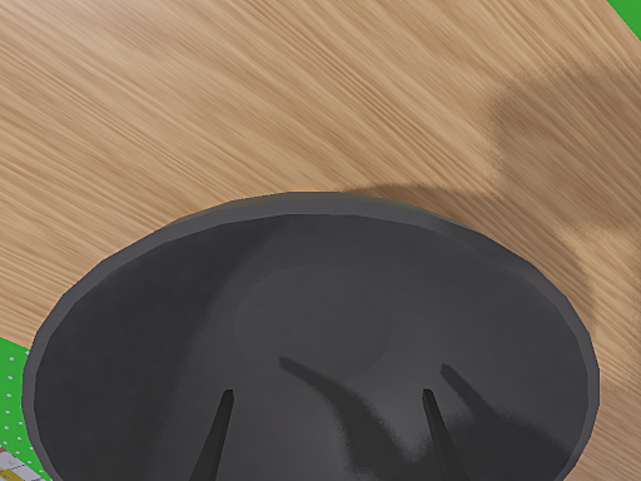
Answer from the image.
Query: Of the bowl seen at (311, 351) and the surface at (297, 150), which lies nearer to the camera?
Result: The surface at (297, 150) is closest.
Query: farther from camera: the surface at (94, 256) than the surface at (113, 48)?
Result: Yes.
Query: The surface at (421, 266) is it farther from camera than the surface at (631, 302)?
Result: No.
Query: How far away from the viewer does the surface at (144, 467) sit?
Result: It's roughly 0.146 m from the lens.
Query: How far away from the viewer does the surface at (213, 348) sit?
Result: 0.162 m from the camera.
